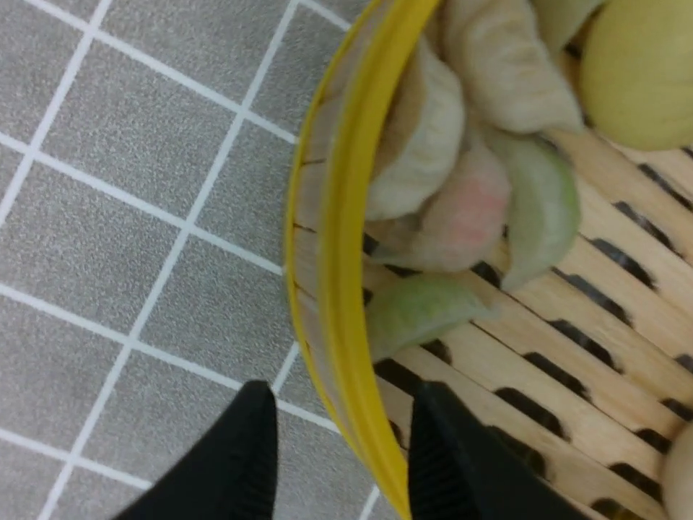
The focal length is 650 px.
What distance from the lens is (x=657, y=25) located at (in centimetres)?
16.9

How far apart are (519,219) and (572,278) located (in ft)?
0.121

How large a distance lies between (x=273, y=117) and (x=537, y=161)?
7.6 cm

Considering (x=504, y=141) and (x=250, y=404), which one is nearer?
(x=250, y=404)

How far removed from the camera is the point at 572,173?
0.612 ft

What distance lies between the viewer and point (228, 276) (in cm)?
19.3

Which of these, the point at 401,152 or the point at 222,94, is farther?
the point at 222,94

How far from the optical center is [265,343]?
0.650 feet

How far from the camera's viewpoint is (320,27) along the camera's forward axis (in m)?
0.193

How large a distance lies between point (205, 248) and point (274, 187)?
0.090 feet

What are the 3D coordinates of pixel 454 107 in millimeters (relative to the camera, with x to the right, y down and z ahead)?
(26, -37, 161)

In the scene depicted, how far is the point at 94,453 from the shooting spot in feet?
0.617

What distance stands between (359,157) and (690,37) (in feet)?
0.297

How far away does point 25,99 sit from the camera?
0.174 meters

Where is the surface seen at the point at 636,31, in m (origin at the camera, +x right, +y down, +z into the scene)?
(0.075, -0.059, 0.172)

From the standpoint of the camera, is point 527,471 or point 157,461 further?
point 157,461

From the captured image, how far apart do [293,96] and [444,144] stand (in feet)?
0.179

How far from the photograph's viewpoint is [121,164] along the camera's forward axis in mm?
182

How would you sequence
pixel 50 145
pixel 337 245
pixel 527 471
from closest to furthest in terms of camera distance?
pixel 527 471
pixel 337 245
pixel 50 145

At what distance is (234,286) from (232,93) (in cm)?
5.6

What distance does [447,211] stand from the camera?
17.0cm

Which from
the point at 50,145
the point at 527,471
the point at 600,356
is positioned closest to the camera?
the point at 527,471

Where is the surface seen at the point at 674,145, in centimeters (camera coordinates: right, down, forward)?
(9.3, -3.2, 18.8)
